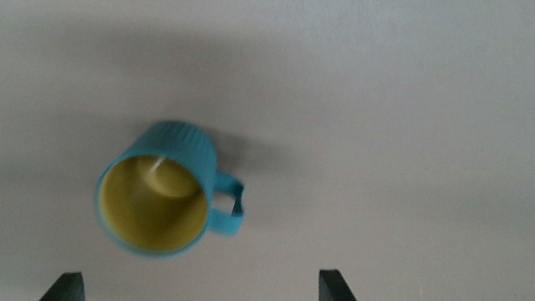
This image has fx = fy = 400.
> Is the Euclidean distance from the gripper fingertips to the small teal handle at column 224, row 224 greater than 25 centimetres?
no
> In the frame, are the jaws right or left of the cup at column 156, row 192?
right
